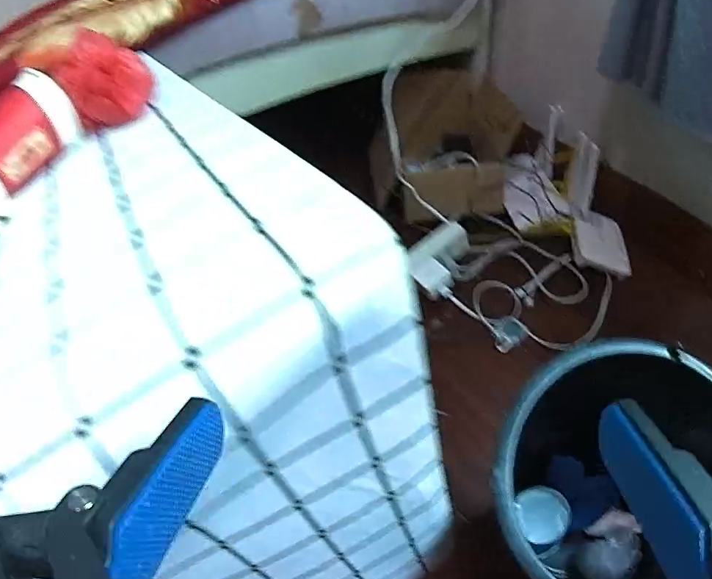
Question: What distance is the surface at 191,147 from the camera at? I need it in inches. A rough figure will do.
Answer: 10 in

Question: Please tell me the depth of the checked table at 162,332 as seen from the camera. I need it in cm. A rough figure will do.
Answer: 15 cm

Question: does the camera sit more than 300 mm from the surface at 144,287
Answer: no

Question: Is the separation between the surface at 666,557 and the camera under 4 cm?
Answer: no

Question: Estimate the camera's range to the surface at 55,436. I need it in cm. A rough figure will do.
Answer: 12 cm

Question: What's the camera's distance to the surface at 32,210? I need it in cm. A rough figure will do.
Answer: 24 cm

